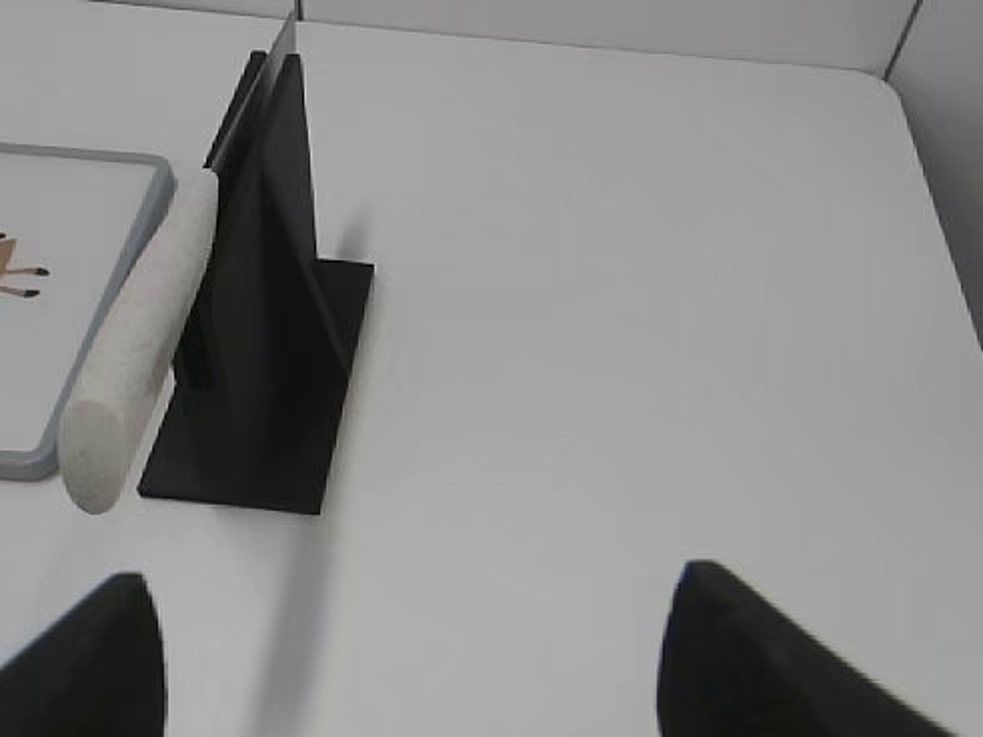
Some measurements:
In the real world, how wide is the pale knife handle (centimetres)? Answer: 2.1 cm, roughly.
